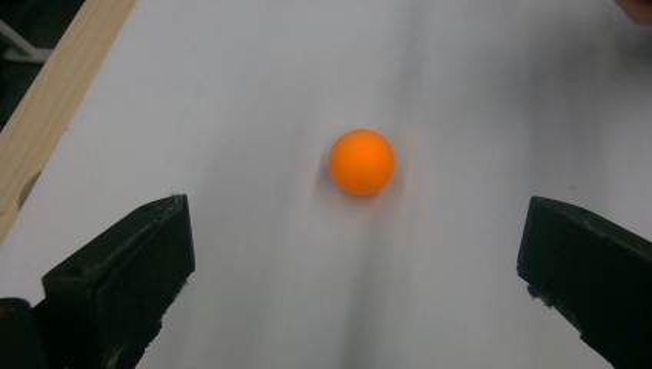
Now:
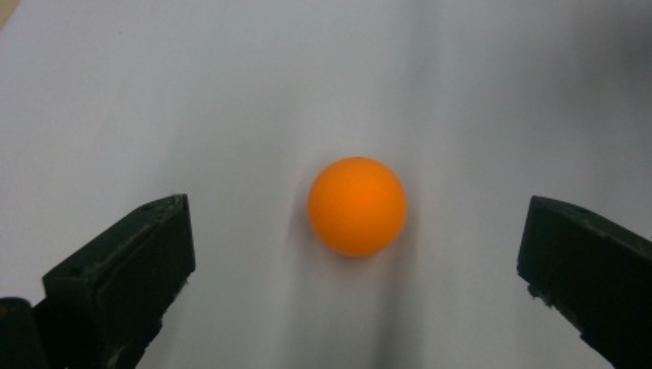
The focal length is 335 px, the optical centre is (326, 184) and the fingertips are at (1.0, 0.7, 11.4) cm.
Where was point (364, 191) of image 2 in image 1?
[365, 154]
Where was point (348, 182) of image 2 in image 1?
[354, 144]
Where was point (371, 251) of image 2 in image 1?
[369, 191]
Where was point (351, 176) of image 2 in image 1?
[356, 141]
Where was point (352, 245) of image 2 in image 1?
[357, 188]
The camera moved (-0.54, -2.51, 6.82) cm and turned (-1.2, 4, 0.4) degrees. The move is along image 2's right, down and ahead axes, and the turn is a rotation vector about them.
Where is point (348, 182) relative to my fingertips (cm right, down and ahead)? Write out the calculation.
In image 1: (354, 144)
Lens distortion: small
Corrected for the turn = (354, 144) rotated by (1.2, -4, -0.4) degrees = (330, 137)
Parallax in y = 137 - 182 = -45 px
Pixels from centre = 137 - 184 = -47 px
Depth = (focal length * move down - pixels from centre * move ahead) / parallax = (335 * (-2.51) - (-47) * 6.82) / (-45) = (-840.85 - (-320.54)) / (-45) = -520.31 / (-45) = 11.6 cm
Right of the camera = (x - centre x) * depth / focal length = (348 - 326) * 11.6 / 335 = 0.8 cm
Down from the camera = (y - centre y) * depth / focal length = (182 - 184) * 11.6 / 335 = -0.1 cm
From the fingertips = (right, down, depth) - fingertips = (0.8, -0.1, 11.6) - (1.0, 0.7, 11.4) = (-0.2, -0.8, 0.2) cm
Between the fingers? yes
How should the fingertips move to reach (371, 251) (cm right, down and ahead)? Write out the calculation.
In image 1: (369, 191)
Lens distortion: small
Corrected for the turn = (369, 191) rotated by (1.2, -4, -0.4) degrees = (345, 184)
Parallax in y = 184 - 251 = -67 px
Pixels from centre = 184 - 184 = 0 px
Depth = (focal length * move down - pixels from centre * move ahead) / parallax = (335 * (-2.51) - 0 * 6.82) / (-67) = (-840.85 - 0) / (-67) = -840.85 / (-67) = 12.6 cm
Right of the camera = (x - centre x) * depth / focal length = (371 - 326) * 12.6 / 335 = 1.7 cm
Down from the camera = (y - centre y) * depth / focal length = (251 - 184) * 12.6 / 335 = 2.5 cm
From the fingertips = (right, down, depth) - fingertips = (1.7, 2.5, 12.6) - (1.0, 0.7, 11.4) = (0.7, 1.8, 1.2) cm
Between the fingers? no
